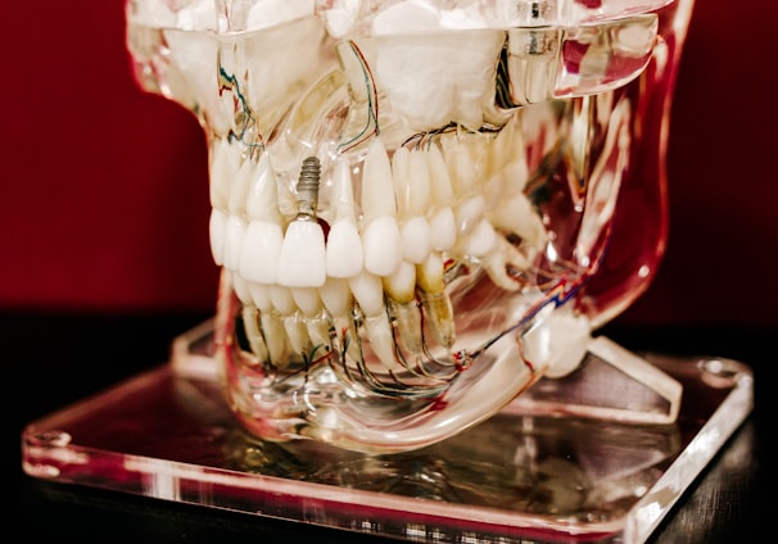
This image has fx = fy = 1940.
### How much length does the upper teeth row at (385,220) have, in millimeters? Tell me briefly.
The estimated length of the upper teeth row at (385,220) is 60 millimeters.

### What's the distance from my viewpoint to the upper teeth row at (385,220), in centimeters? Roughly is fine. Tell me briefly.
The upper teeth row at (385,220) is at a depth of 36 centimeters.

